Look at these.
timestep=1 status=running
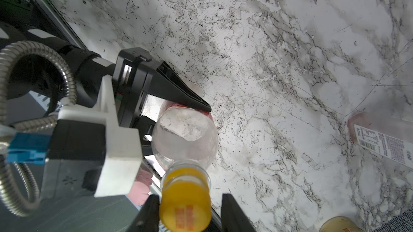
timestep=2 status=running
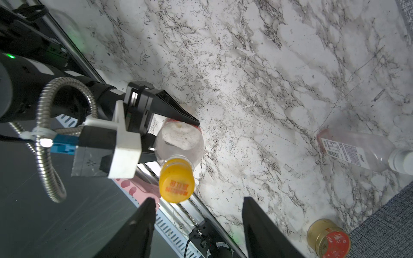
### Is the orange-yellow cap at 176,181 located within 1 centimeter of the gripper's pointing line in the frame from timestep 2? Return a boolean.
False

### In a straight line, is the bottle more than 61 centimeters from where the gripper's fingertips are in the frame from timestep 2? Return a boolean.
False

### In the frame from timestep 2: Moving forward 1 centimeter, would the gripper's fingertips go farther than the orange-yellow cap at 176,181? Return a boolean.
False

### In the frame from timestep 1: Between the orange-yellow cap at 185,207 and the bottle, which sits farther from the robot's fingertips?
The bottle

